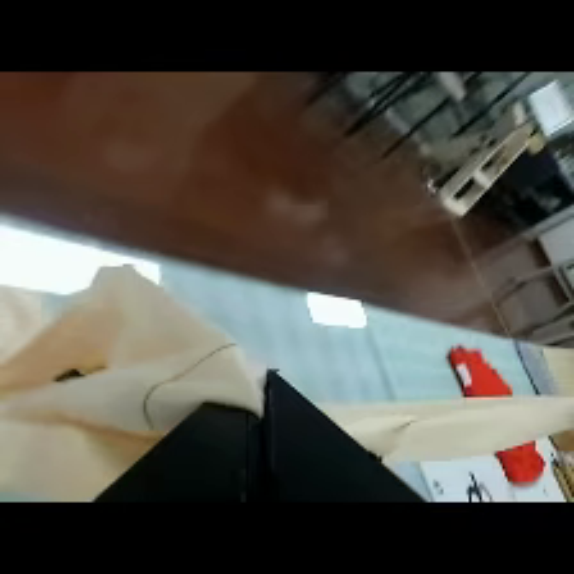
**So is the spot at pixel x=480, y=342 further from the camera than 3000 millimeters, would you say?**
nope

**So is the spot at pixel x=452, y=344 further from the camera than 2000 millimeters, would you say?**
nope

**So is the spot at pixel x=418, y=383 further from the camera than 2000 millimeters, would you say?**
nope

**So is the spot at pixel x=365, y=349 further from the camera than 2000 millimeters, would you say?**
nope

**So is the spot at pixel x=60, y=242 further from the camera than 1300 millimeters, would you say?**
nope

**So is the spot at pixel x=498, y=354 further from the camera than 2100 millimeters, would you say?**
nope

